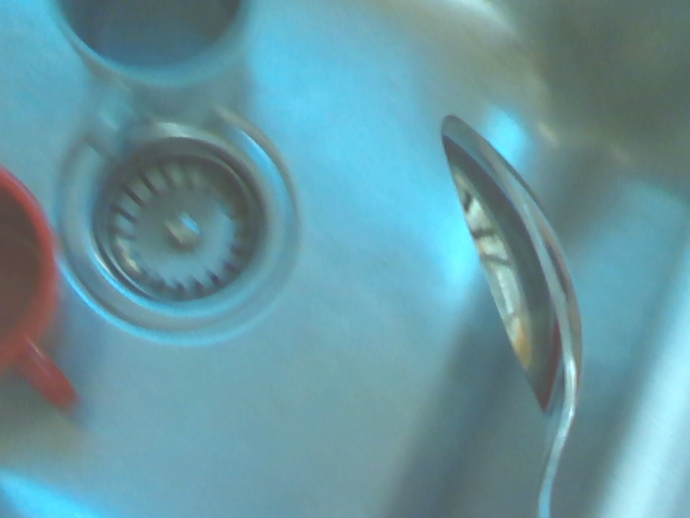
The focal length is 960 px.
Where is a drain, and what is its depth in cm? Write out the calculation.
Pixel: (180, 217)
Endpoints: (115, 272), (242, 179)
Apparent size = sqrt((242 - 115)^2 + (272 - 179)^2) = 157 px
Real size ≈ 7.9 cm
Depth = focal length * real size / apparent size = 960 * 7.9 / 157 = 48.3 cm
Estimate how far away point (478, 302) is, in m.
0.495
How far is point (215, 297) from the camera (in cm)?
48.5
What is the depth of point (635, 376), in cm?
31.6
